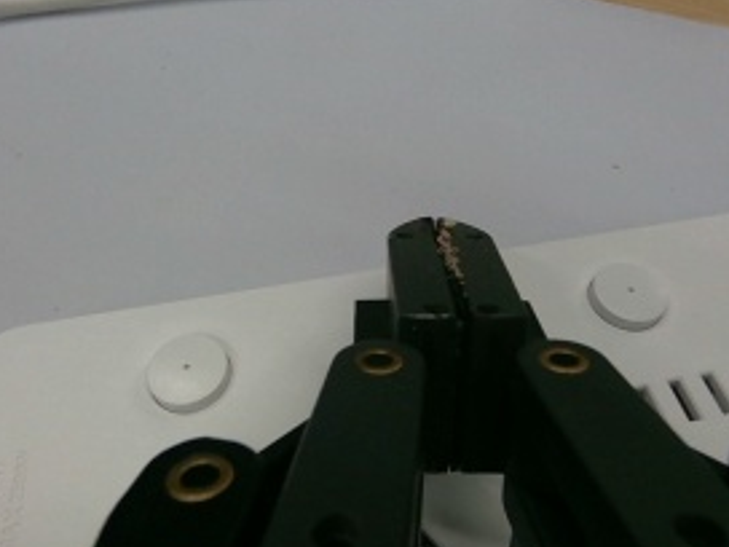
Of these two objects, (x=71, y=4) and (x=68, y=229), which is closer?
(x=68, y=229)

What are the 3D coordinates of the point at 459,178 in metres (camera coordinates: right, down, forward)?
(0.030, -0.030, 0.181)

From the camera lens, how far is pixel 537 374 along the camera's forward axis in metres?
0.068

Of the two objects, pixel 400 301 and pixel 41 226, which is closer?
pixel 400 301

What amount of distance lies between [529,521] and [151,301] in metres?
0.115

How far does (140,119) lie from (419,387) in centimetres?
17.3

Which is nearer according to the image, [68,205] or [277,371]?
[277,371]

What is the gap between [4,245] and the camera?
167mm

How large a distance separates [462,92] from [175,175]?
4.10 inches

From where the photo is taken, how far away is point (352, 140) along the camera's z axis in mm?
193

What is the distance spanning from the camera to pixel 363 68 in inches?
8.65

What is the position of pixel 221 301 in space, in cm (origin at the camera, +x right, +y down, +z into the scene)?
(-2.8, 0.5, 11.3)

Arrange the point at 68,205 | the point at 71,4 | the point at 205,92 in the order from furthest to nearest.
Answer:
the point at 71,4 > the point at 205,92 > the point at 68,205

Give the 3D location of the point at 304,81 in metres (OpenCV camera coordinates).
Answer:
(-0.022, -0.071, 0.214)

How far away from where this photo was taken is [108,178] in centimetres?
18.4

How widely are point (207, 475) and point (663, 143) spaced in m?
0.184

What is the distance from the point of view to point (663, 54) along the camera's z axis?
0.221 meters

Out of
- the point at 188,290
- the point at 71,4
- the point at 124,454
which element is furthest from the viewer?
the point at 71,4

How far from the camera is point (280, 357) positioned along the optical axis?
106 mm

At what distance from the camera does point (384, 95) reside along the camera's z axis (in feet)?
0.684

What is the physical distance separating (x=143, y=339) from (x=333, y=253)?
0.214 ft

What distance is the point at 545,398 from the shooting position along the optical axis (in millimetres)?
64
